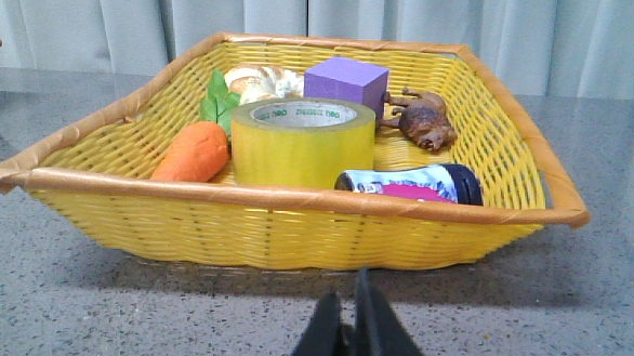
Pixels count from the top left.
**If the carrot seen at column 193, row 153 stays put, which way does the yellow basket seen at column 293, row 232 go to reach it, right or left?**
left

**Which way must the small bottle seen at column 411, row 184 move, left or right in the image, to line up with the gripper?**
left

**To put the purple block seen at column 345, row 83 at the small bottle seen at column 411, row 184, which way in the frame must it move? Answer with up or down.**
down

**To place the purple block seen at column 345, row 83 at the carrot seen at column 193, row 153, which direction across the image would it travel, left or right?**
left

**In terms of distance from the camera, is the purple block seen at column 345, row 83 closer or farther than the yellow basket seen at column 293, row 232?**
farther

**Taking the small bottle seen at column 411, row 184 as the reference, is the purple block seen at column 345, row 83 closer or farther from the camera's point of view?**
farther

